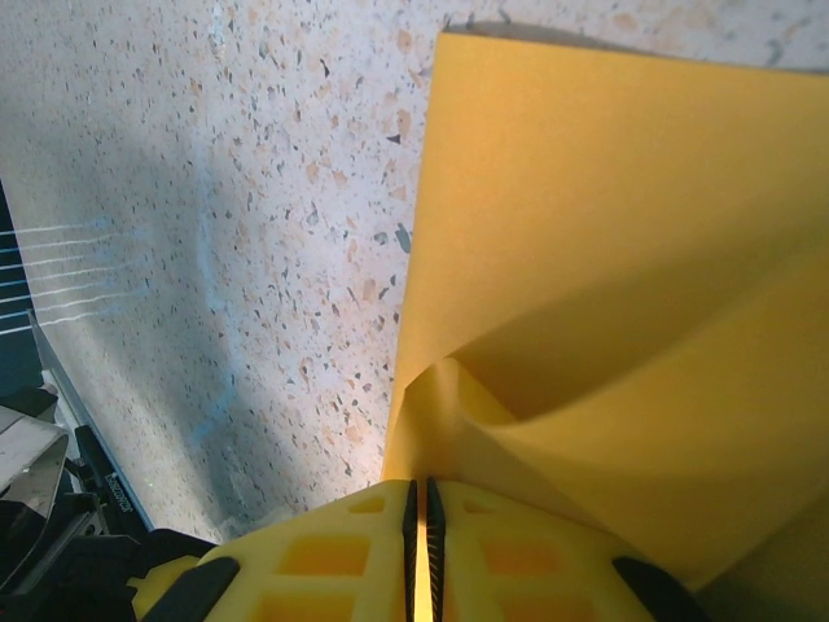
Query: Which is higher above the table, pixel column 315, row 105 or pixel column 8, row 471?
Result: Pixel column 8, row 471
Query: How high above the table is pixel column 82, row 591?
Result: 5 centimetres
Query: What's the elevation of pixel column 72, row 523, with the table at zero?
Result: 5 centimetres
